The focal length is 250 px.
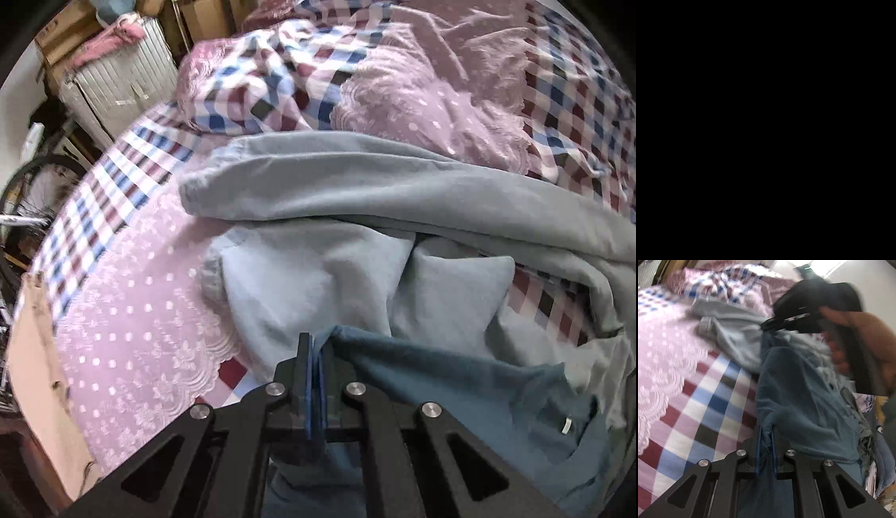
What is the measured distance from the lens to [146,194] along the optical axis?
0.27 metres

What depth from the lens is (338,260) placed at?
0.584 ft

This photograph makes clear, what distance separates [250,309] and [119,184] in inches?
13.30

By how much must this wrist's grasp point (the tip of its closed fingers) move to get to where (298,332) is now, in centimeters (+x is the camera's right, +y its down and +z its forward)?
(-1.3, 0.5, 5.3)

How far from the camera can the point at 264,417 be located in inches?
2.48

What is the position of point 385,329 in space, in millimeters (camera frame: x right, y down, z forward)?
(45, 33, 148)

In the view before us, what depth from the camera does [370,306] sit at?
0.15m

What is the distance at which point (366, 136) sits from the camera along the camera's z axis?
0.634 feet

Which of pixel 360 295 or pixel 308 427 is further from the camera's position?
pixel 360 295

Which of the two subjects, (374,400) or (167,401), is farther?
(167,401)

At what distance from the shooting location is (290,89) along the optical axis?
214 mm

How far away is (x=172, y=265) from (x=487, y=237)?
29.7 cm

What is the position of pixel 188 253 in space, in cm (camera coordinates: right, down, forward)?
(-13.1, -2.5, 23.0)

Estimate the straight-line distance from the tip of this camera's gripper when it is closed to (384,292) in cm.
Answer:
5.8

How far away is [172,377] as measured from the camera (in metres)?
0.18

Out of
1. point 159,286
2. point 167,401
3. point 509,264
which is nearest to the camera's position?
point 509,264

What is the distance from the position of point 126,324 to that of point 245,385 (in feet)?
0.50

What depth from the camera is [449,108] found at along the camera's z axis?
0.20 m

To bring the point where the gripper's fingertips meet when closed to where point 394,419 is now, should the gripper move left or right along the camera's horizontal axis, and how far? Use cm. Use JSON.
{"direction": "right", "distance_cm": 2.2}

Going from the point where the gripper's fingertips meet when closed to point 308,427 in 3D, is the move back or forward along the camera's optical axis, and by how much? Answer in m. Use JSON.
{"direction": "back", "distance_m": 0.065}

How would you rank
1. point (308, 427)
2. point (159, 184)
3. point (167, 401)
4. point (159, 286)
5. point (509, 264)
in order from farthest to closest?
point (159, 184), point (159, 286), point (167, 401), point (509, 264), point (308, 427)

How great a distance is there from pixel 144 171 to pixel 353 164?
0.33 metres

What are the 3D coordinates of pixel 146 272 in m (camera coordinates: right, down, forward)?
(-0.188, -0.005, 0.226)

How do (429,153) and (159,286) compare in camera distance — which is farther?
(159,286)

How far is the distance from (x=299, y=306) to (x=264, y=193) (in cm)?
10.3

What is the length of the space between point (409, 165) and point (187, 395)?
275 millimetres

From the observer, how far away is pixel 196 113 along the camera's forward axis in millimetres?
258
